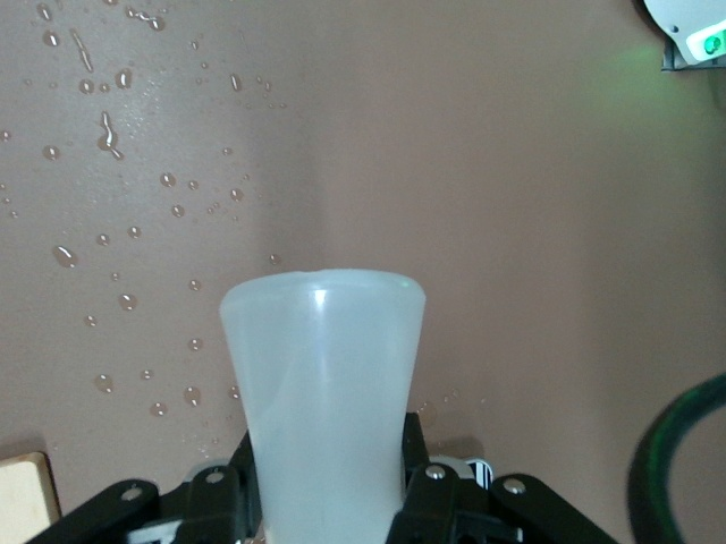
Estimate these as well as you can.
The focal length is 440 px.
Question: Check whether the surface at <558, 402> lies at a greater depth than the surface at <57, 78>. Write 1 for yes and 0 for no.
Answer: 1

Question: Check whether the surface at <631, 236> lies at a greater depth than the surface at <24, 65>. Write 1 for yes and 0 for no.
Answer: 1

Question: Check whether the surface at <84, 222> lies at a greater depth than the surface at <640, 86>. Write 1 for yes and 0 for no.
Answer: 0

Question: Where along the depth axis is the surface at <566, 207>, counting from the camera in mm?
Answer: 438

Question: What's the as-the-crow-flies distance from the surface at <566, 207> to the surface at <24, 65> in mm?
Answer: 461

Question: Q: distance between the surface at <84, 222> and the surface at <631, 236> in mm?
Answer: 509

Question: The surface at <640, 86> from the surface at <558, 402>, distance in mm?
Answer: 342

